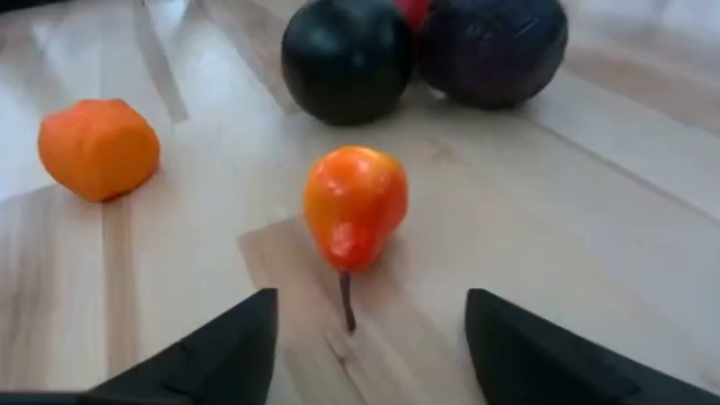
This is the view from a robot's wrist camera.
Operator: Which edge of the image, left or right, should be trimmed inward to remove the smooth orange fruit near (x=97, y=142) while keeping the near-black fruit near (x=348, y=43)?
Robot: Left
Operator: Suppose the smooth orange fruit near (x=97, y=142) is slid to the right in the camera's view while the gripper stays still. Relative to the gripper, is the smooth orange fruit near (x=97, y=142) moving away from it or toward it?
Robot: Toward it
